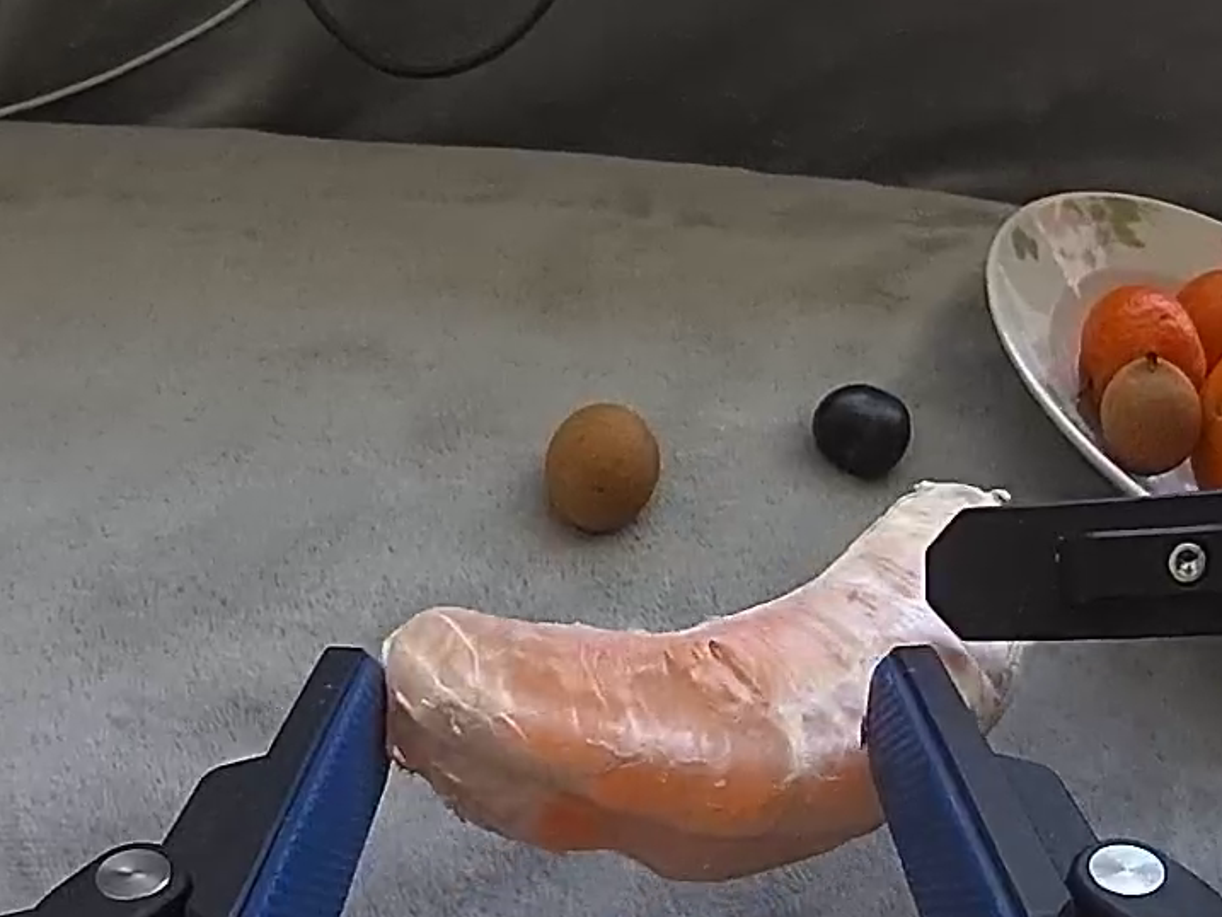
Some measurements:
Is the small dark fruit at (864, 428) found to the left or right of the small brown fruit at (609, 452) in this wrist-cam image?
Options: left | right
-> right
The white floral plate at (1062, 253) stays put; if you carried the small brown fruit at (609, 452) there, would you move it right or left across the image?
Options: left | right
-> right
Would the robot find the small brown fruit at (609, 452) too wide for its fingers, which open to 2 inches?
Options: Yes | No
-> No
